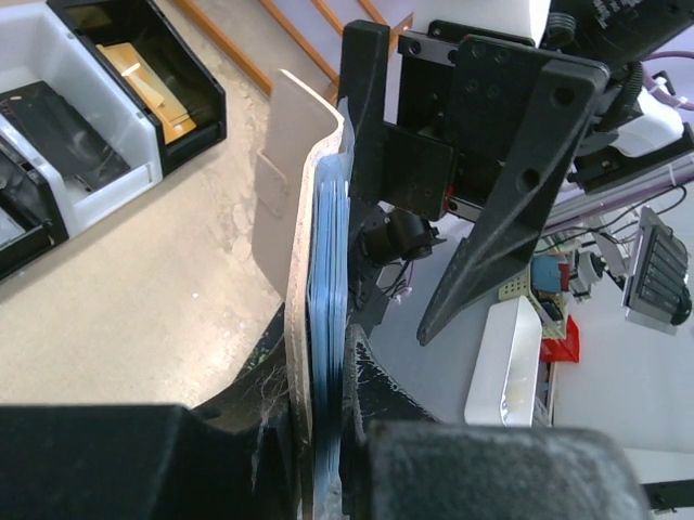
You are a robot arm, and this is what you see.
### how far the spot at pixel (142, 34) from the spot at pixel (125, 189)
Options: 0.214 meters | 0.481 meters | 0.722 meters | 0.321 meters
0.214 meters

### Compute the norm of the vector from the spot at pixel (581, 333) to the spot at pixel (572, 410).
Options: 1.097 meters | 0.299 meters | 0.461 meters | 0.711 meters
0.711 meters

### Need depth of the spot at pixel (581, 333) from the camera.
Options: 14.082 meters | 6.892 meters | 3.373 meters
3.373 meters

### Depth to the spot at pixel (125, 189), please.
Options: 0.088 meters | 0.040 meters | 0.426 meters | 0.194 meters
0.426 meters

### Judging by depth only, is the spot at pixel (142, 34) nearer to the viewer than the spot at pixel (572, 410)?
Options: Yes | No
Yes

### Give the 3D distance separating the spot at pixel (136, 117) and the spot at pixel (612, 315).
Options: 3.671 meters | 2.135 meters
3.671 meters

### Along the viewing direction, how far away is the spot at pixel (612, 315)?
Options: 3.267 meters | 5.886 meters
3.267 meters

